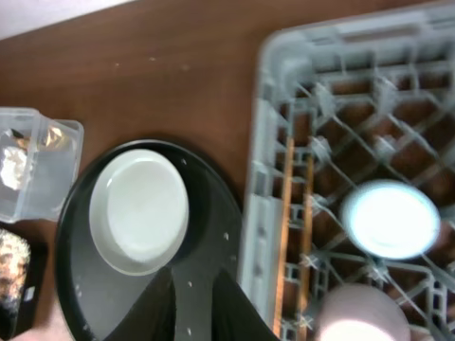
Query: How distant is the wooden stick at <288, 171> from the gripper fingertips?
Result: 292 millimetres
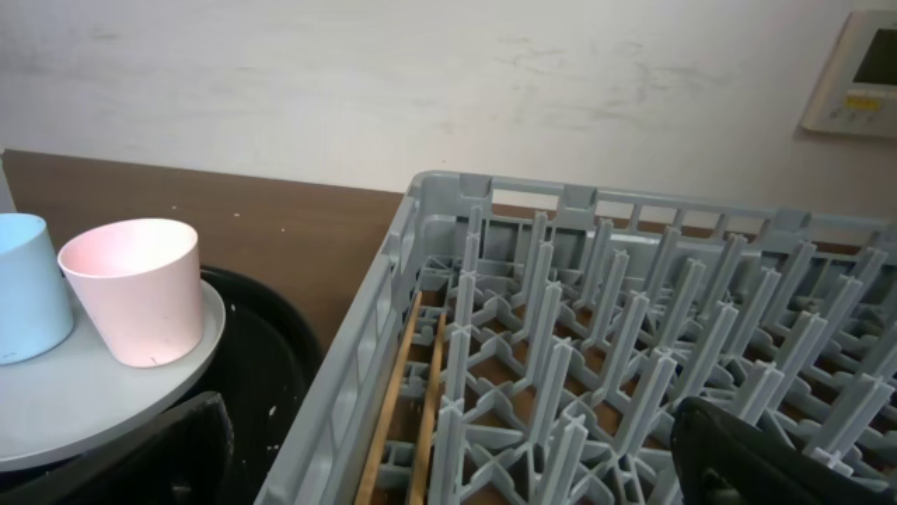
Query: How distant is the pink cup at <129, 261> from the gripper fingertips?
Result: 318 millimetres
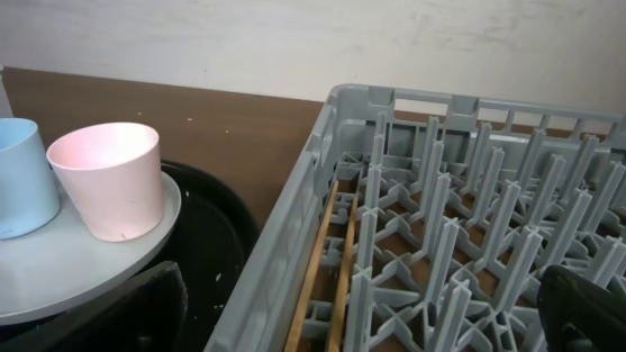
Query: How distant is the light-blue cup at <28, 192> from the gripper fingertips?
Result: 347 millimetres
